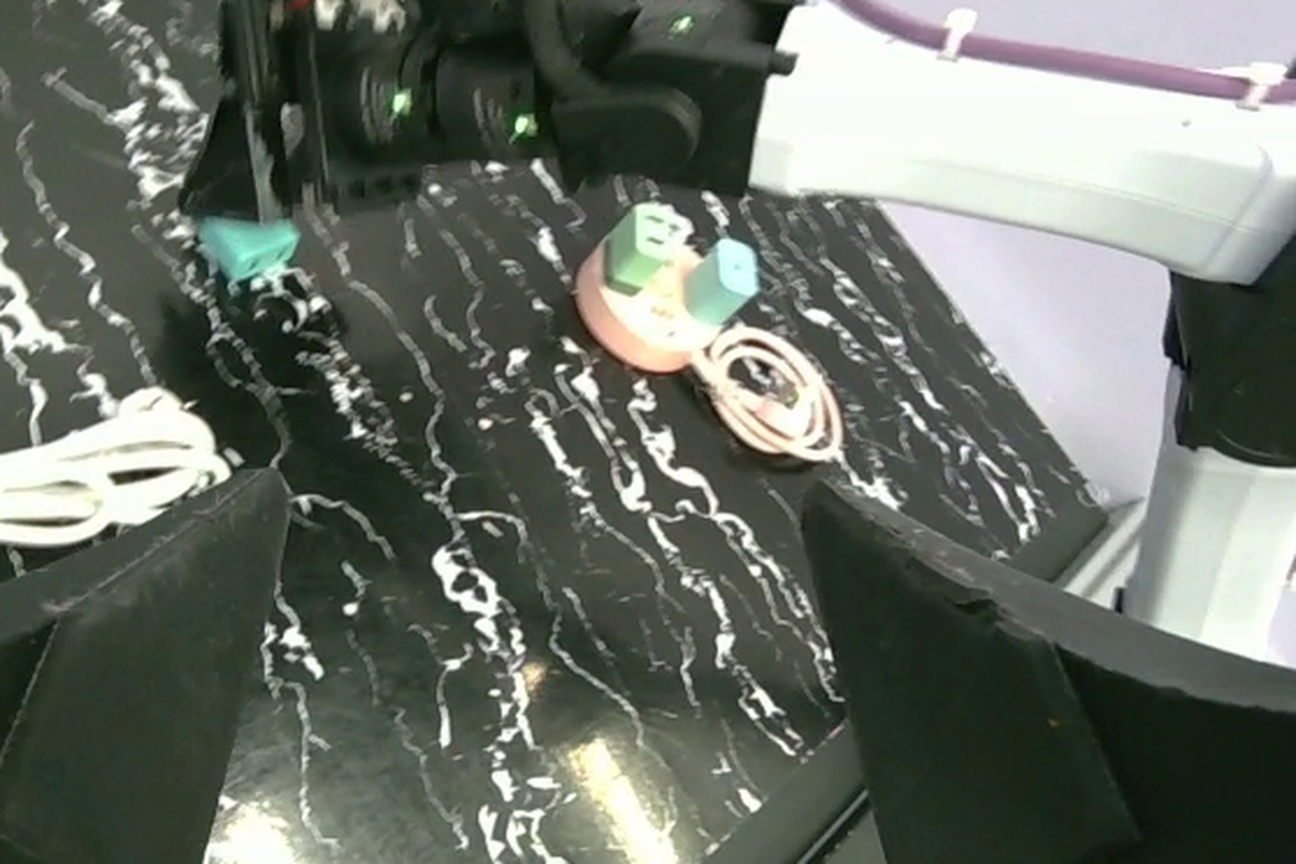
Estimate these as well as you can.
> Camera's view: is leftward or rightward the way to push the teal block at column 642, row 245 so it ends up touching the teal plug at column 245, row 252?
leftward
> Turn the photo upside down with a half-turn. Is the teal block at column 642, row 245 then to the left or right of the teal plug at column 245, row 252?
left
